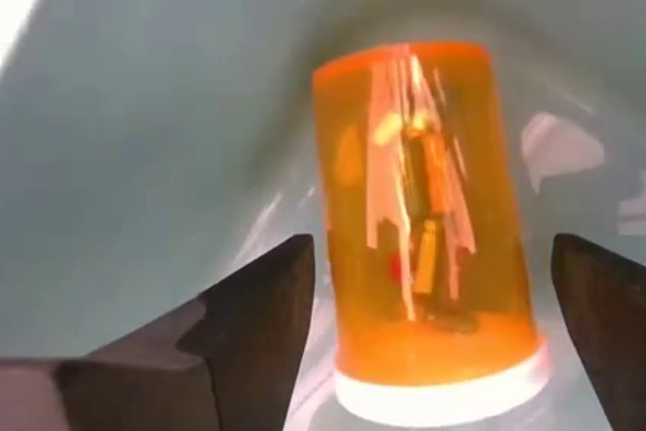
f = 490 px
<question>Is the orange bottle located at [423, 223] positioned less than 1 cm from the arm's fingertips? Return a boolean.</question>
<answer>false</answer>
